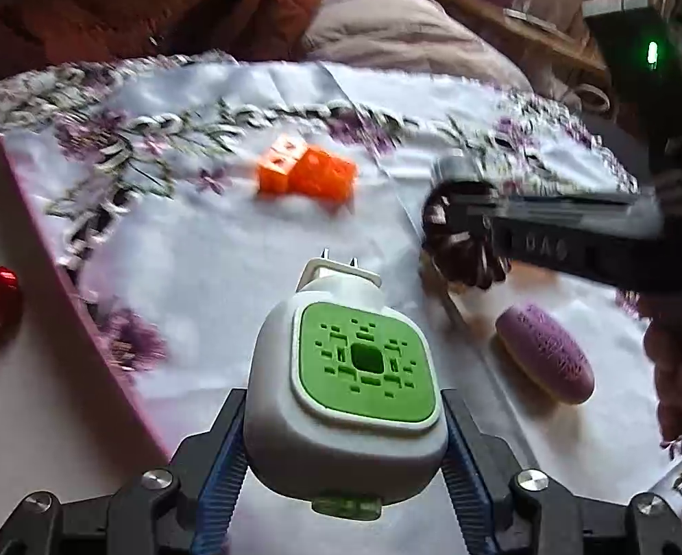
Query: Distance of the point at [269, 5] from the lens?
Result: 53.9 cm
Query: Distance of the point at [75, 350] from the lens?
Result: 17.1 cm
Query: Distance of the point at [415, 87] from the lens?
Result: 45.3 cm
